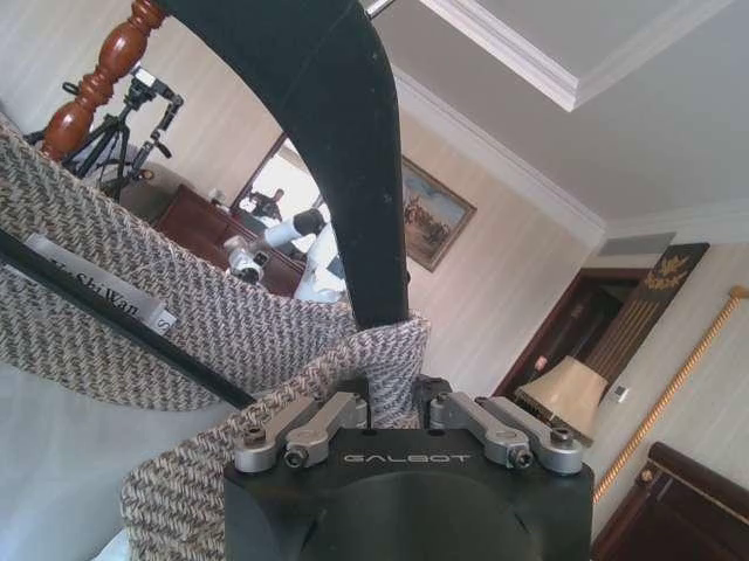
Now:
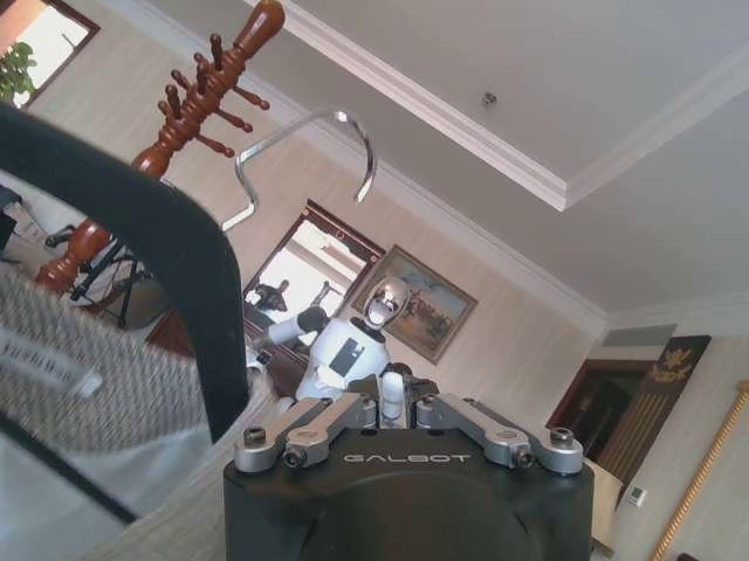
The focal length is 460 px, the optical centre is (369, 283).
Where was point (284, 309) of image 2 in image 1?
[279, 217]
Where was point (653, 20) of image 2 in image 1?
out of view
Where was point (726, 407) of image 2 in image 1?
[715, 311]
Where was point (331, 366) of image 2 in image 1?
[329, 269]
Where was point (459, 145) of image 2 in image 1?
[464, 36]
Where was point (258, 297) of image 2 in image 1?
[252, 205]
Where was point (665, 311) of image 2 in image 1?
[666, 219]
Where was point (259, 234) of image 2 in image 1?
[250, 137]
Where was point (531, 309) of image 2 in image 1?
[530, 217]
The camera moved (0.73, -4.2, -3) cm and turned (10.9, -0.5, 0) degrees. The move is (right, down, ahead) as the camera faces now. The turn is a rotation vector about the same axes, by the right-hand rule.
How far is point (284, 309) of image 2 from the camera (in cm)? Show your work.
Same point in image 1: (279, 217)
Lens distortion: small
Without the rotation = (279, 217) rotated by (-10.9, 0.5, 0) degrees = (284, 305)
Parallax in y = 305 - 309 = -4 px, too small to triangulate
Depth ≈ 356.1 cm
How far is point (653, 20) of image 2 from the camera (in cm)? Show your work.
Same point in image 1: out of view, so can't triangulate
Depth ≈ 159.7 cm
